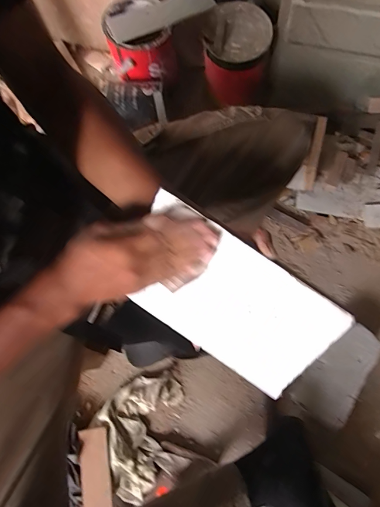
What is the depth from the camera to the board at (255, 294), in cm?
38.4
